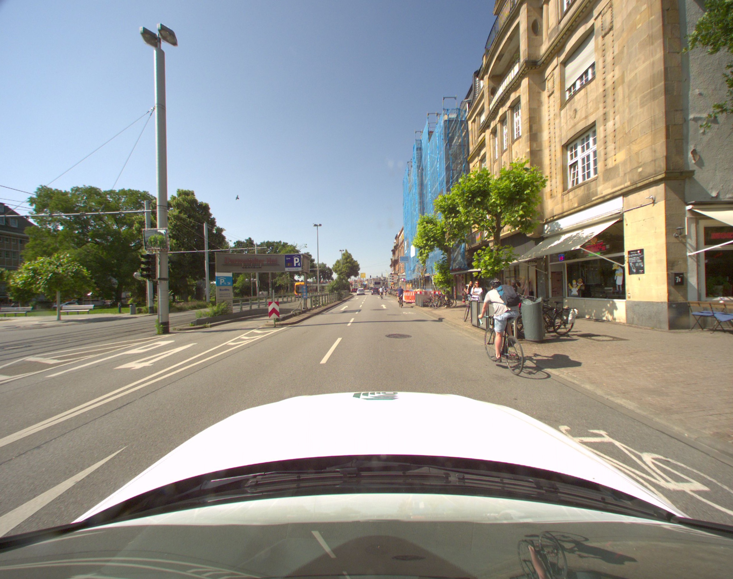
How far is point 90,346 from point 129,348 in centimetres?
277

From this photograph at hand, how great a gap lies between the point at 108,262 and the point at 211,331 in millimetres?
42999

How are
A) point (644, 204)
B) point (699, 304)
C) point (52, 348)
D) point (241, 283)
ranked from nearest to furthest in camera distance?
point (699, 304) → point (644, 204) → point (52, 348) → point (241, 283)

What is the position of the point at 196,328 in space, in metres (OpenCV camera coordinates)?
(-8.44, 1.94, 13.24)

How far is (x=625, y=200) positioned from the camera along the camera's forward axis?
879cm

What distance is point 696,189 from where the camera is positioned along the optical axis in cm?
768

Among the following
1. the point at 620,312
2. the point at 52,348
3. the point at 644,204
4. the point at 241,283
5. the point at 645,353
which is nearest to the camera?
the point at 645,353

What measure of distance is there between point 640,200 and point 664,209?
2.49 ft

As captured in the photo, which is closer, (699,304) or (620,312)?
(699,304)

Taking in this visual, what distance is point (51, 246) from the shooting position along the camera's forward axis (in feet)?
131

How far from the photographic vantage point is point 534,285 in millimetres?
15212

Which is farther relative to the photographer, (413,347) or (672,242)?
(672,242)

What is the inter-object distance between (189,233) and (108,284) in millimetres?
19162

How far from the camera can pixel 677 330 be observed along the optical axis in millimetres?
7256

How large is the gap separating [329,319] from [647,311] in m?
12.4

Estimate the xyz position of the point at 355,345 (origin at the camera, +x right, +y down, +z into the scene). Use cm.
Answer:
(-43, 153, 733)

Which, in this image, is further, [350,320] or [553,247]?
[350,320]

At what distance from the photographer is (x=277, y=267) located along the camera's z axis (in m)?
18.3

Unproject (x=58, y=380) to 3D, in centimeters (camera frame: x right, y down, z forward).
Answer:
(-617, 181, 540)

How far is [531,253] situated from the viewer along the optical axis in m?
12.0

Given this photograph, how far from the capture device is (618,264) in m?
9.15

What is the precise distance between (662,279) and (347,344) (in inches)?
357

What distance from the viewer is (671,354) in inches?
205
